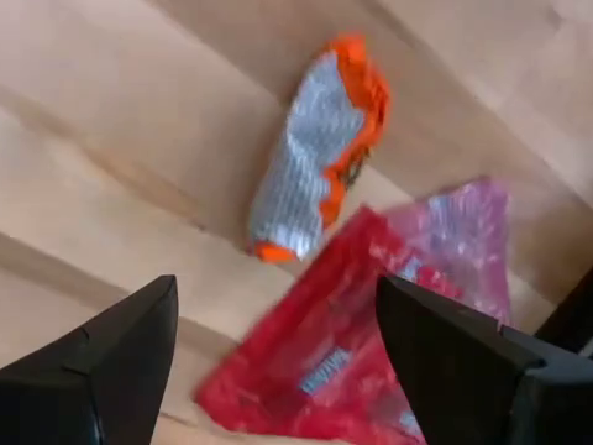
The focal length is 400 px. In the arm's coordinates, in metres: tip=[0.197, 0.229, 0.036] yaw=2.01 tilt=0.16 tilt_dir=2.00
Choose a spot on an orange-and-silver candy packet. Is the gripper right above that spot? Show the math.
Orange-and-silver candy packet: pixel (318, 146)
Where the gripper would land: (260, 241)
Offset right in the image ≈ 0.018 m
Offset up in the image ≈ 0.034 m
Image right, in the arm's axes = (cos(yaw), sin(yaw)) = (cos(2.01), sin(2.01)) = (-0.425, 0.905)
Image up, in the arm's axes = (-sin(yaw), cos(yaw)) = (-0.905, -0.425)
Move = offset right · image right + offset up · image up = 0.018 · (-0.425, 0.905) + 0.034 · (-0.905, -0.425) = (-0.038, 0.002) m
Target = tip + move = (0.197, 0.229) + (-0.038, 0.002) = (0.159, 0.231) m
Distance to move = √((-0.038)² + 0.002²) = 0.038 m
Lined up (within 0.02 m)? 0.038 ≥ 0.02, so no
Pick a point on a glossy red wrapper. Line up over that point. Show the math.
Glossy red wrapper: pixel (342, 344)
Where the gripper would land: (260, 241)
Offset right in the image ≈ 0.036 m
Offset up in the image ≈ -0.050 m
Image right, in the arm's axes = (cos(yaw), sin(yaw)) = (cos(2.01), sin(2.01)) = (-0.425, 0.905)
Image up, in the arm's axes = (-sin(yaw), cos(yaw)) = (-0.905, -0.425)
Move = offset right · image right + offset up · image up = 0.036 · (-0.425, 0.905) + (-0.050) · (-0.905, -0.425) = (0.030, 0.054) m
Target = tip + move = (0.197, 0.229) + (0.030, 0.054) = (0.227, 0.283) m
Distance to move = √(0.030² + 0.054²) = 0.062 m
Already lined up (within 0.02 m)? 0.062 ≥ 0.02, so no
